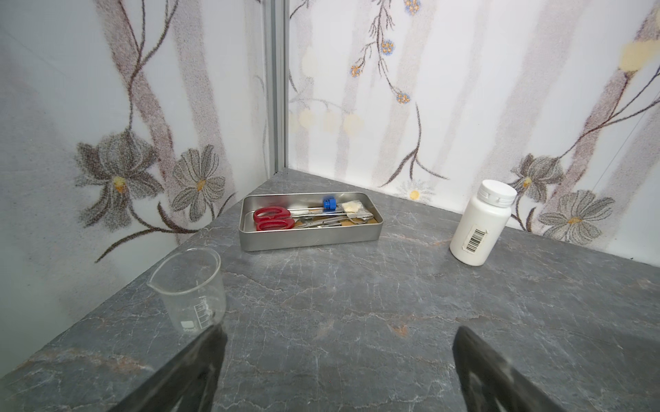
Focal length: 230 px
Operator: Tell me the distance from the viewpoint to the spot at pixel (438, 59). I need it in inches.
Robot: about 15.7 inches
Operator: What's the camera's distance to the spot at pixel (286, 35) (inches)?
Robot: about 17.5 inches
Operator: I'd like to know which is nearer the camera: the spot at pixel (488, 288) or the spot at pixel (335, 354).
Robot: the spot at pixel (335, 354)
Operator: Compare the spot at pixel (125, 253) with the spot at pixel (338, 18): which one is closer to the camera?
Robot: the spot at pixel (125, 253)
Operator: Could you estimate how far the spot at pixel (200, 237) is from the camera (inches)?
Robot: about 12.5 inches
